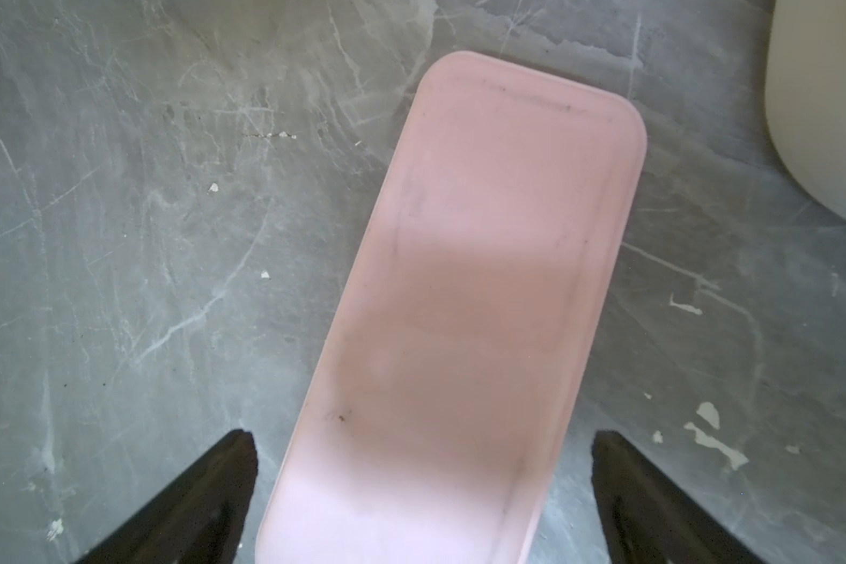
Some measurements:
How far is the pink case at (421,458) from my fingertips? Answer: 7 cm
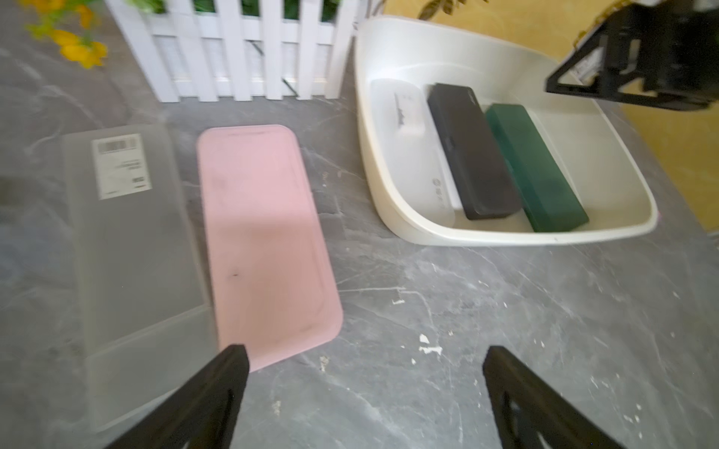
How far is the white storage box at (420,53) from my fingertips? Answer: 37 cm
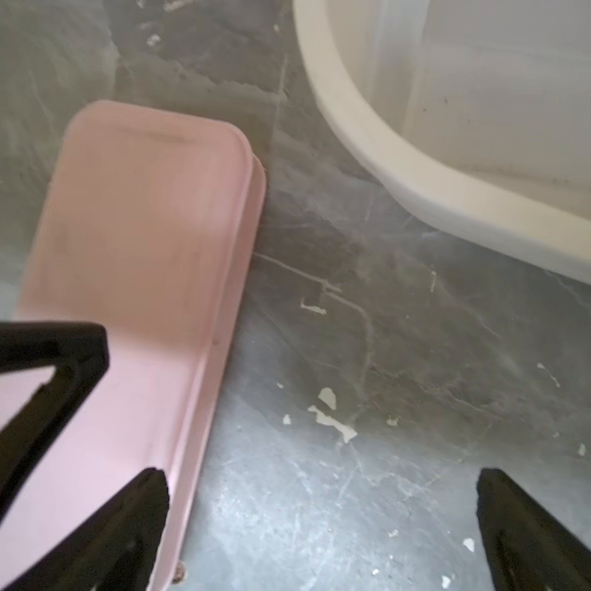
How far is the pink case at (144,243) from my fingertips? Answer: 11 cm
